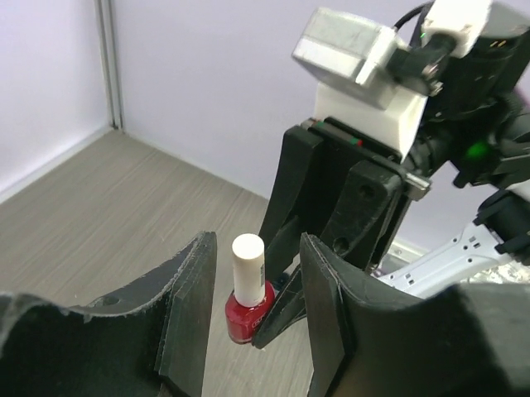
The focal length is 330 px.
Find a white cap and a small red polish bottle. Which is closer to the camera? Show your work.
White cap: at (247, 247), depth ≈ 14.9 cm
Small red polish bottle: at (251, 299), depth ≈ 17.2 cm
Depths: 14.9 < 17.2
Closer to the camera: white cap
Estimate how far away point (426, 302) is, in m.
0.042
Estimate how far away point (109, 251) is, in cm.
64.1
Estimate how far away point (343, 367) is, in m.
0.074
